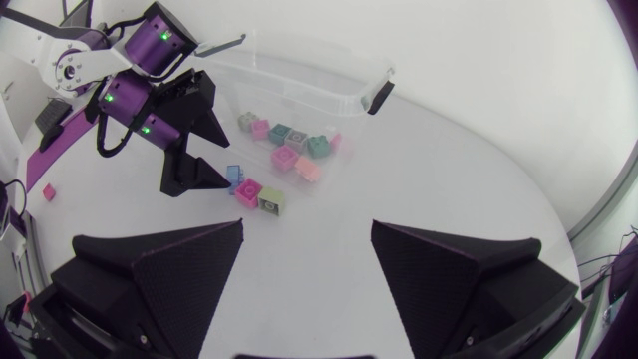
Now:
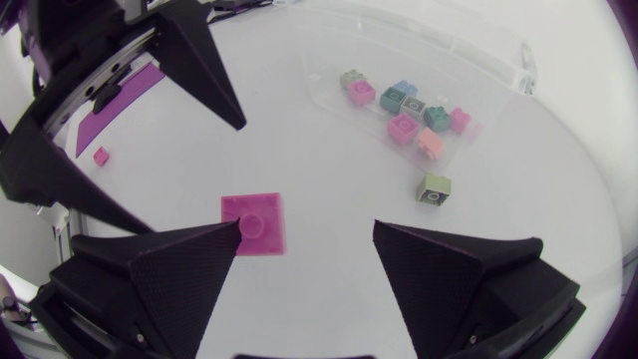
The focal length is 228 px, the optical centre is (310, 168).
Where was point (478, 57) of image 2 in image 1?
[313, 95]
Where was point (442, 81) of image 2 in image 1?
[297, 117]
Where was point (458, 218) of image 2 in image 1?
[341, 228]
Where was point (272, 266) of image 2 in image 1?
hidden
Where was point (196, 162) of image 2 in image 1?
[128, 197]
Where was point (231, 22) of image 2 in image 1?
hidden
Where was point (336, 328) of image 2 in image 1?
[240, 323]
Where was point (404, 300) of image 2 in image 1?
on the gripper
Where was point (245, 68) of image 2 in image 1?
hidden
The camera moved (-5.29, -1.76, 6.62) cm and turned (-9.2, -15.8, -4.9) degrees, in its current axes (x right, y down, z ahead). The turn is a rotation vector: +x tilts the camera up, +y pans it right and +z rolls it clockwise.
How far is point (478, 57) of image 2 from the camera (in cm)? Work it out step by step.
Same point in image 1: (313, 95)
Lens distortion: too large to triangulate
Depth by eye ≈ 10.9 cm
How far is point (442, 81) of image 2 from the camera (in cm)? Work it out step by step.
Same point in image 1: (297, 117)
Lens distortion: too large to triangulate
Depth by eye ≈ 15.6 cm
